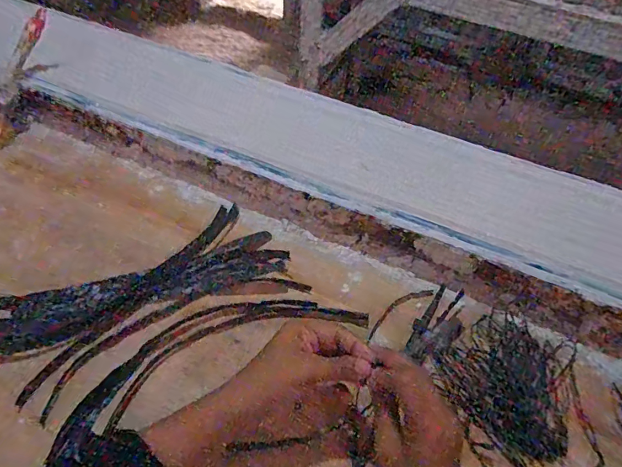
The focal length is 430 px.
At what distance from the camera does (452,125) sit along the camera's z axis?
1.30m

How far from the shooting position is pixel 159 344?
1.417 feet

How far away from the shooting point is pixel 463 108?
1.28m

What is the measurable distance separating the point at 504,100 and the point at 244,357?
43.25 inches

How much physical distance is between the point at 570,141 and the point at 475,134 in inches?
9.61

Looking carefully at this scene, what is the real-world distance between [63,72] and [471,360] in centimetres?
68.0

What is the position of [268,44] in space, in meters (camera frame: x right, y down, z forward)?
(-0.239, -1.051, 2.415)

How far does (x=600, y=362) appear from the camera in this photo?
458mm

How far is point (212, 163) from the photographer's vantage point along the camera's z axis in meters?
0.57

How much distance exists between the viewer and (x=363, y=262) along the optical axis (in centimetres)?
52.4

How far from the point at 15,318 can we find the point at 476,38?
1.21 m

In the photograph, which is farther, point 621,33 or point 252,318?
point 621,33

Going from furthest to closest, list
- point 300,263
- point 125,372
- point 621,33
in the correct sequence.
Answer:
1. point 621,33
2. point 300,263
3. point 125,372

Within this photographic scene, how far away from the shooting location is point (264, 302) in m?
0.48

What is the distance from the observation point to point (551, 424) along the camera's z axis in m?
0.42

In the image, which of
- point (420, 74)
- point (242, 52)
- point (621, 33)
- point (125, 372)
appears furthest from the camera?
point (242, 52)

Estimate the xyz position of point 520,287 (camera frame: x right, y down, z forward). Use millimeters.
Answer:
(235, 60, 489)

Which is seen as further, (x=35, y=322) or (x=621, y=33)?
(x=621, y=33)

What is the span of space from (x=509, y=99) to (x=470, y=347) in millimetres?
954

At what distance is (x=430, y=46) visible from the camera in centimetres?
124.3

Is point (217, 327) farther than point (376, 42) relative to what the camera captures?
No

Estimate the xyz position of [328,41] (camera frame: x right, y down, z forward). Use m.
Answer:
(0.055, -0.609, 1.379)

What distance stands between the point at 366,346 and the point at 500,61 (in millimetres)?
1079
